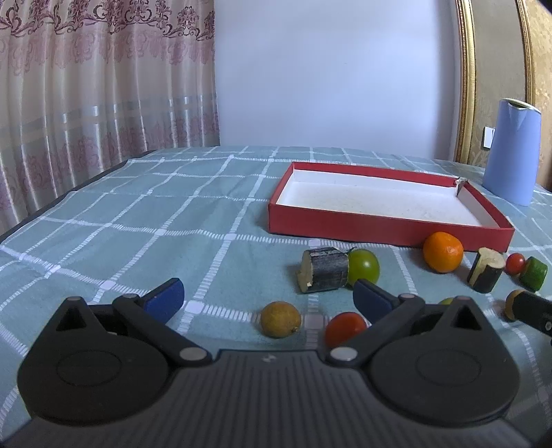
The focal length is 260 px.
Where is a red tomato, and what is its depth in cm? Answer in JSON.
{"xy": [345, 328], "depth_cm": 14.2}
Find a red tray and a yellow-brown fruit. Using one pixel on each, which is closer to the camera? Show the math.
Red tray: at (380, 230), depth ≈ 24.7 cm
Yellow-brown fruit: at (280, 319), depth ≈ 15.6 cm
Compare the depths: 15.6 < 24.7
Answer: yellow-brown fruit
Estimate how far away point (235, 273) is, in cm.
22.2
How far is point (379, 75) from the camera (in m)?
0.94
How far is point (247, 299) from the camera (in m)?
0.19
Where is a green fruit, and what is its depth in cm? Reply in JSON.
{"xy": [364, 266], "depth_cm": 19.0}
